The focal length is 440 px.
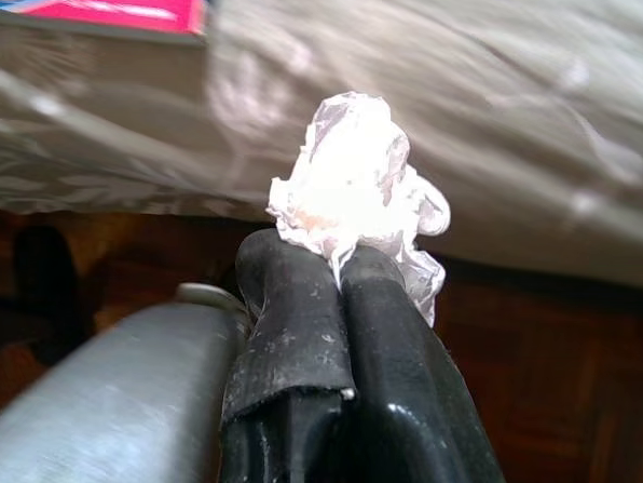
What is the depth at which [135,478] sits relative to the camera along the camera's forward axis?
4.40 inches

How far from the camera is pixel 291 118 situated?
204 millimetres

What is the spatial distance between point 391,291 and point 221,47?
16.4 centimetres

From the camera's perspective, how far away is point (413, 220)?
0.336 ft

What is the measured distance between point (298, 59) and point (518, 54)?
10.0 cm

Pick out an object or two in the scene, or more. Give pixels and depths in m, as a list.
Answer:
- crumpled white tissue (351, 180): 0.094 m
- colourful book (98, 3): 0.178 m

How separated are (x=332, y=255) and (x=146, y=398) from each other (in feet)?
0.30

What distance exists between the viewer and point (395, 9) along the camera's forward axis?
0.628ft

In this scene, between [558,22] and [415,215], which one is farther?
[558,22]

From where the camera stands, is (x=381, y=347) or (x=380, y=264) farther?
(x=380, y=264)

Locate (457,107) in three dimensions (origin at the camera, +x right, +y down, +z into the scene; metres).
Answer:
(0.063, -0.062, 0.200)

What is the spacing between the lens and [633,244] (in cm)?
25.3

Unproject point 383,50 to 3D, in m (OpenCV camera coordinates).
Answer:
(0.028, -0.086, 0.193)

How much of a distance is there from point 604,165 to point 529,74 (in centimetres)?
6.3

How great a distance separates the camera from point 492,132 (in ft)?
0.67

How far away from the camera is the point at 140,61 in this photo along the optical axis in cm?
18.8

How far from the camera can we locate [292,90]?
0.652ft

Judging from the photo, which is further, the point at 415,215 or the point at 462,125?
the point at 462,125
